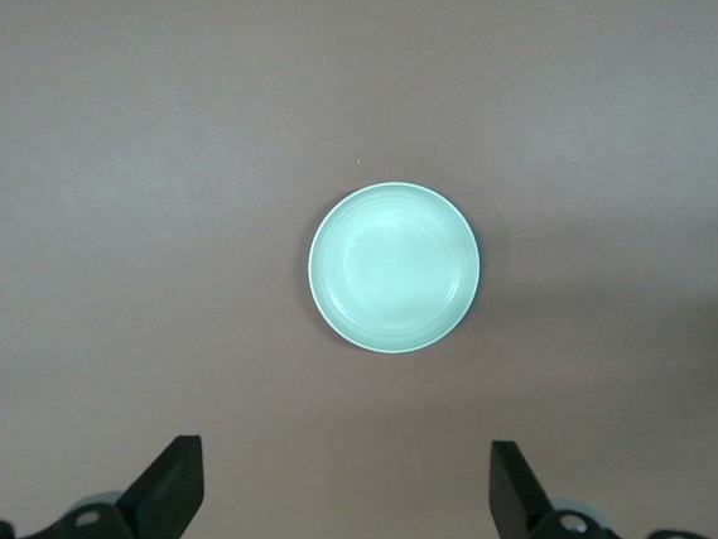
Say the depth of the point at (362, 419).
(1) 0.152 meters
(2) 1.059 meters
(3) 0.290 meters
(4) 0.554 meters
(4) 0.554 meters

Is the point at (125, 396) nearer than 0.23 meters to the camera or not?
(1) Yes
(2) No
(2) No

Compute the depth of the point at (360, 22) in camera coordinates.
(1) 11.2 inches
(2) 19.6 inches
(2) 19.6 inches

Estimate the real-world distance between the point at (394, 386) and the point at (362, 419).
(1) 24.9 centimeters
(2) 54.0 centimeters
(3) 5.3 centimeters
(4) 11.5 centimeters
(3) 5.3 centimeters

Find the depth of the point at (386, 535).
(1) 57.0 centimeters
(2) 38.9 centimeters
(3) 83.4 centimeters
(1) 57.0 centimeters

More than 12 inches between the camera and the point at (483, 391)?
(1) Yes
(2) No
(1) Yes

